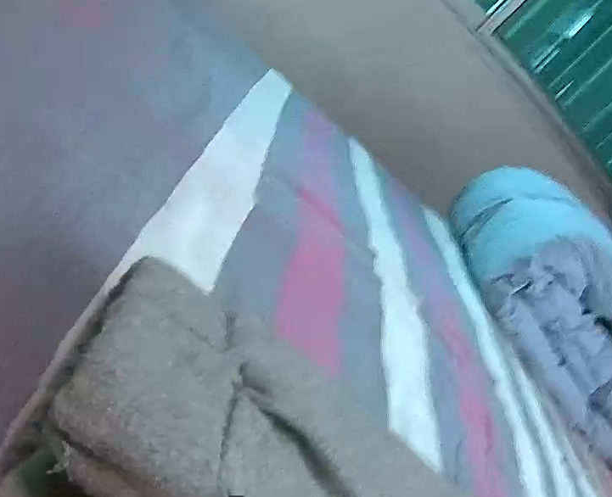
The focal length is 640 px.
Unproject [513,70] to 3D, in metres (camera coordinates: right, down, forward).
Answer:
(0.590, -0.508, 1.672)

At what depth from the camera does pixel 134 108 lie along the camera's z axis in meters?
0.463

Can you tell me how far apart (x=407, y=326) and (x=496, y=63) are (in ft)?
4.308

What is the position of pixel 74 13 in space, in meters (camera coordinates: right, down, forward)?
(-0.205, -0.229, 0.541)

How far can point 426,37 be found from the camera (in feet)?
5.302

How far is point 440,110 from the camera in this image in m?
1.687

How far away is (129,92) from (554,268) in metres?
0.711

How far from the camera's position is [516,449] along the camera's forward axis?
580 millimetres

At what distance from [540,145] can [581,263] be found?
2.945 ft

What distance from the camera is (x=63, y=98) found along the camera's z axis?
382 mm

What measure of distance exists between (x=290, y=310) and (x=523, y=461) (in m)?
0.330

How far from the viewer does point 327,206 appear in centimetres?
67.1

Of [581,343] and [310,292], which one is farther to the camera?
[581,343]

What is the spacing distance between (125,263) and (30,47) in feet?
0.720

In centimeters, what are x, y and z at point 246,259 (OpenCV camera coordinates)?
(-3.8, 0.7, 40.9)

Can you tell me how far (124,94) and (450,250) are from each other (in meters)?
0.798

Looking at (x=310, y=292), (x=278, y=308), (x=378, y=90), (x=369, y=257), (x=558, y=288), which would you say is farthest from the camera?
(x=378, y=90)

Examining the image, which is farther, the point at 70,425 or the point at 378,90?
the point at 378,90

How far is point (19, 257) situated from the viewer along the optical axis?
23.7 centimetres

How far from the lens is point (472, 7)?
1608 mm

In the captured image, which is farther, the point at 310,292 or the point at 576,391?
the point at 576,391

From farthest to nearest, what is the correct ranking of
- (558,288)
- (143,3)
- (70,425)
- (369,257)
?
(558,288) → (143,3) → (369,257) → (70,425)

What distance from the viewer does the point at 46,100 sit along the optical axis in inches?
14.20
